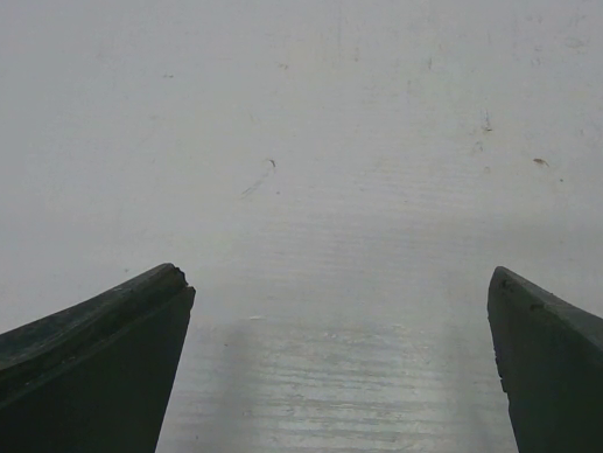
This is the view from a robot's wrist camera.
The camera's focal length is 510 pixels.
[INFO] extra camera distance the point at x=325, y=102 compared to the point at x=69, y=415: 0.15 metres.
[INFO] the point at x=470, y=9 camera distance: 0.25 metres.
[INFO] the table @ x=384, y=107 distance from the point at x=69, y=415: 0.18 metres.
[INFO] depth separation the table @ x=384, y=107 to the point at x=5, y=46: 0.04 metres.
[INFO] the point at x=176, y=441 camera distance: 0.18 metres.
